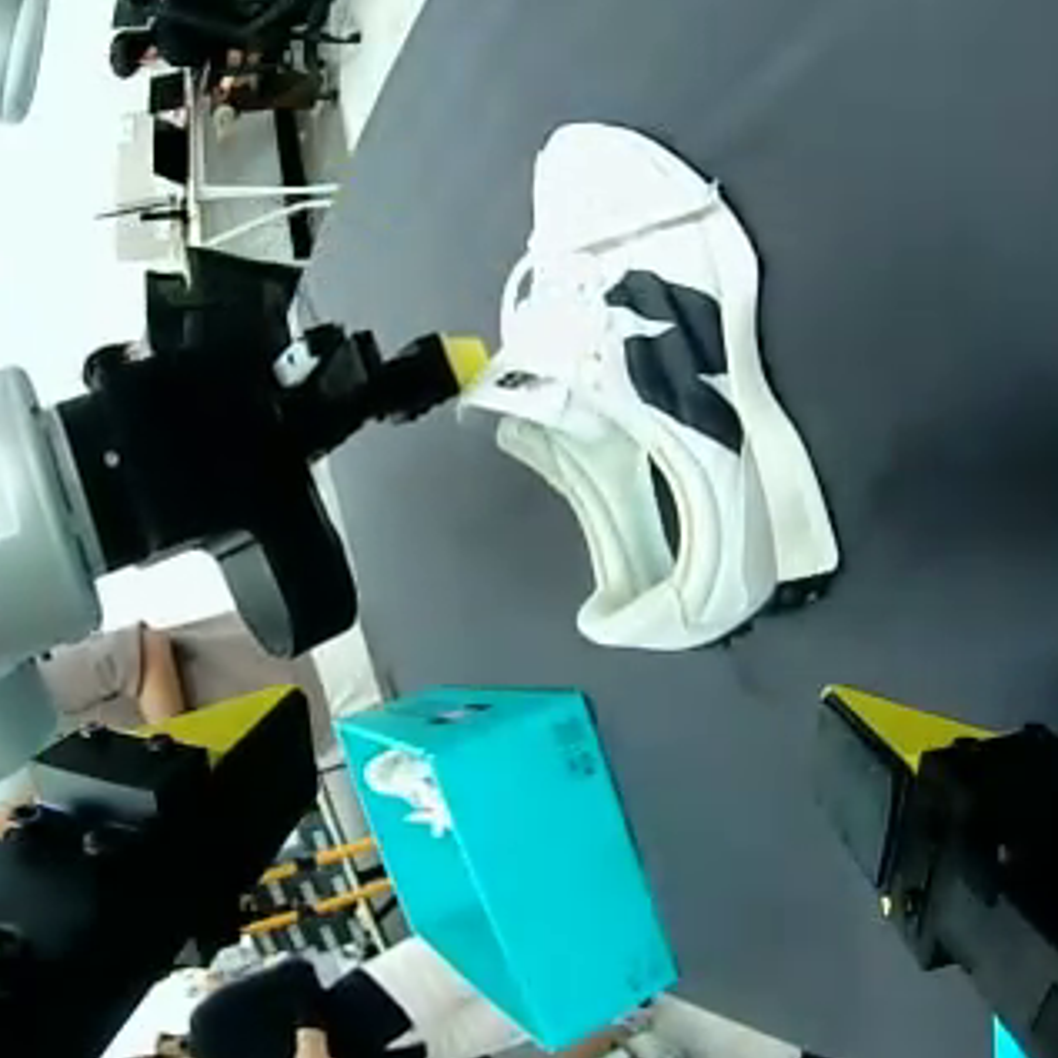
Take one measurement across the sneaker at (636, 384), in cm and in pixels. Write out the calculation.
Real size ≈ 13.1 cm
Edge pixels: (502, 423), (759, 350)
Size in the image = sqrt((759 - 502)^2 + (423 - 350)^2) = 267 px
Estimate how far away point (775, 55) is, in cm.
30.3
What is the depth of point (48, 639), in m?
0.168
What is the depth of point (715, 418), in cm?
31.5
